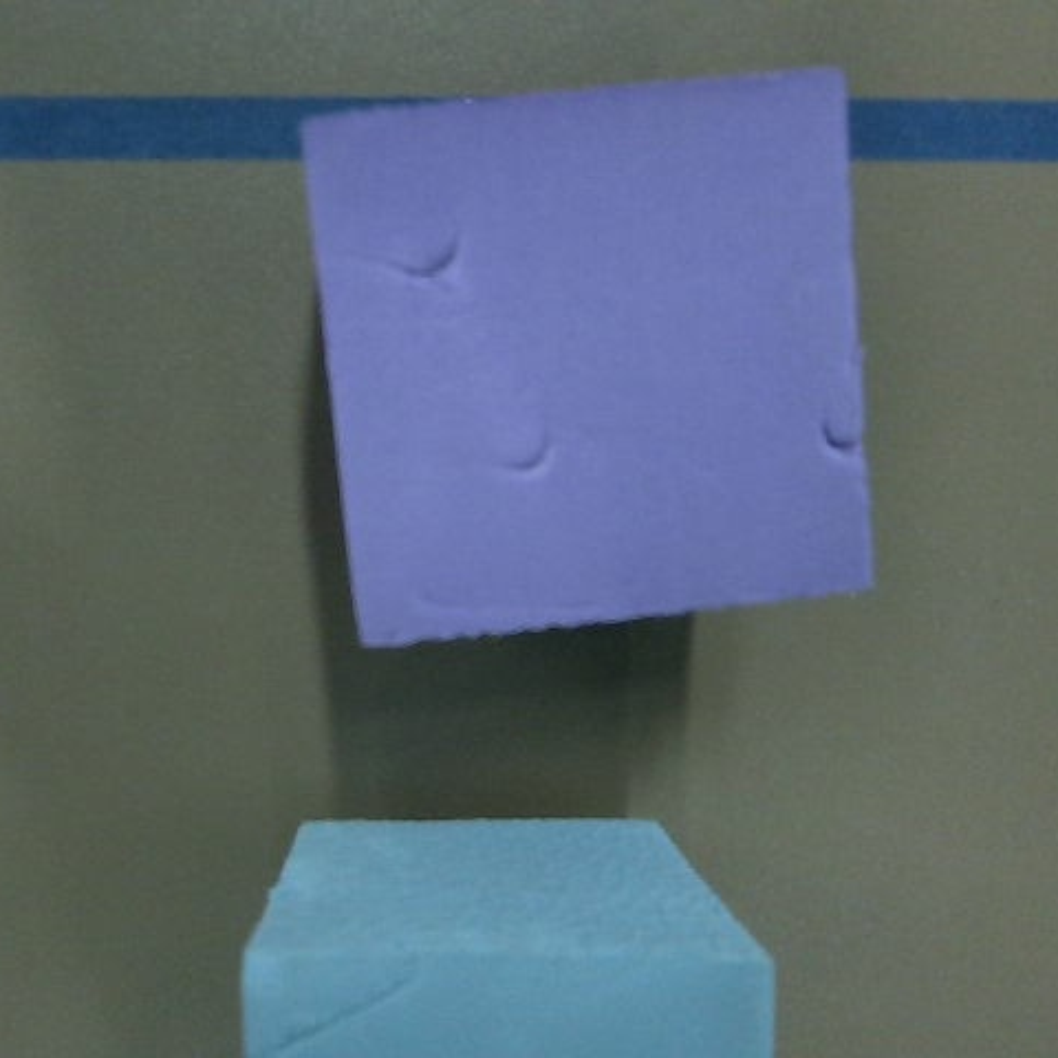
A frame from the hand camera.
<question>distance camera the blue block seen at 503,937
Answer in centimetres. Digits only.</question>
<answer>11.4</answer>
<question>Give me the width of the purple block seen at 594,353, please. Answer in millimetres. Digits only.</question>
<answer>61</answer>
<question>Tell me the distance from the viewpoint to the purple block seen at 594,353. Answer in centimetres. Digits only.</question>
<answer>11.6</answer>
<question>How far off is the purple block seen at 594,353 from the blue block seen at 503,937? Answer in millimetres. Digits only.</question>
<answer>67</answer>
